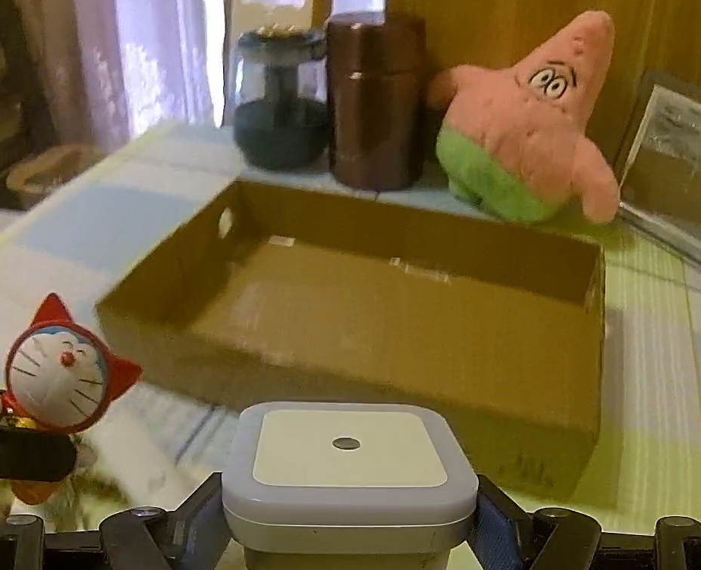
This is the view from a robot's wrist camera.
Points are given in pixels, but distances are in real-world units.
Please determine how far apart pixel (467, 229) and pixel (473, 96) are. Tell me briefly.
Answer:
Around 0.172m.
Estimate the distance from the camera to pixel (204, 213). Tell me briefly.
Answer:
About 0.484m.
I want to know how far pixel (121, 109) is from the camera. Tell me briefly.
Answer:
Around 1.883m.
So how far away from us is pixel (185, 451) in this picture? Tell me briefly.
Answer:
Approximately 0.350m.
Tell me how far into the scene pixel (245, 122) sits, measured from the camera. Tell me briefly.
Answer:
It's roughly 0.657m from the lens.
